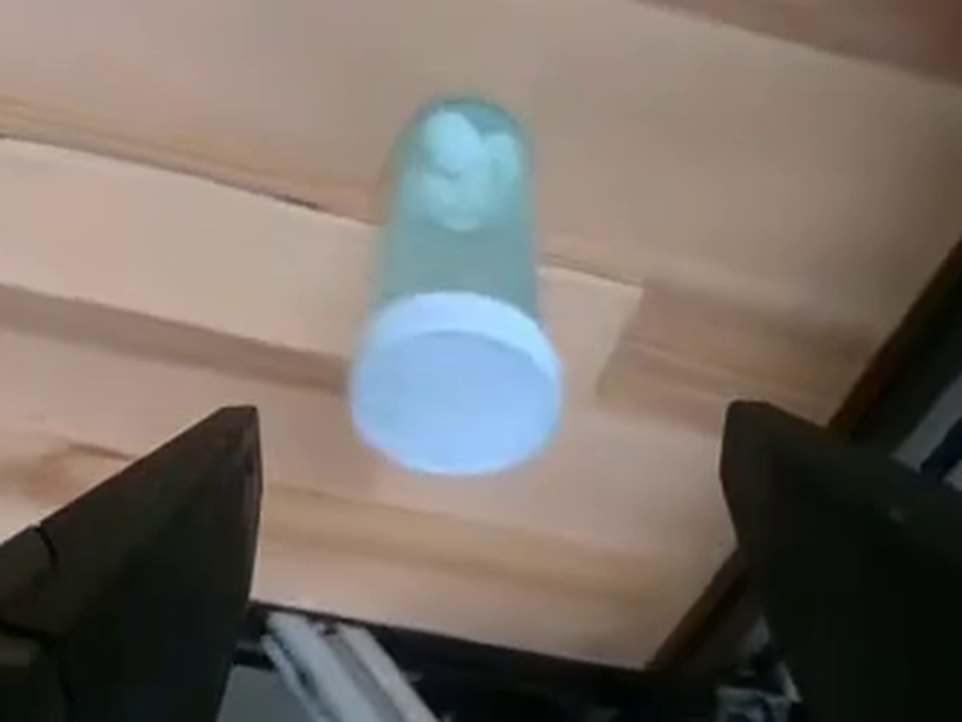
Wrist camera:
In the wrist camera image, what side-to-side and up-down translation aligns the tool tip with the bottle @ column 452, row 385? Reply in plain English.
Translate 6 millimetres left and 4 millimetres up.
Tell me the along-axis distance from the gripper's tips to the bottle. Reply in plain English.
The bottle is 7 millimetres ahead.
